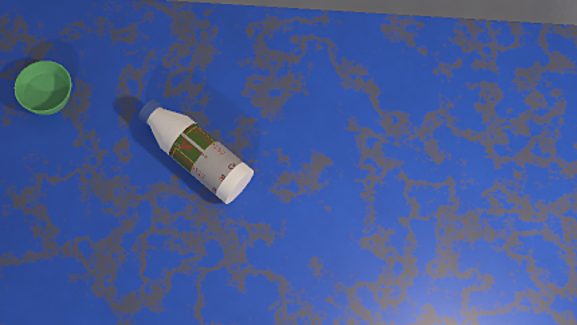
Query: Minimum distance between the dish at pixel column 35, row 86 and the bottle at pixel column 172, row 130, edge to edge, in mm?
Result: 93mm
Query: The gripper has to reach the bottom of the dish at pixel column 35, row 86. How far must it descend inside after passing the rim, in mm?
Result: 20mm
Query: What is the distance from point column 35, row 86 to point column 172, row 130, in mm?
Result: 202mm
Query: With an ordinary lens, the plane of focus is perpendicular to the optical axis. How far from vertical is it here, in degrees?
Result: 69°
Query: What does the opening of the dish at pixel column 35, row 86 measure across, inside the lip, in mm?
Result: 67mm
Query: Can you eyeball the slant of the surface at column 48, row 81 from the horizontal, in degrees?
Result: 1°
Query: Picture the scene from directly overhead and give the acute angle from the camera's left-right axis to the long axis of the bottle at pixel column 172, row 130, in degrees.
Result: 40°
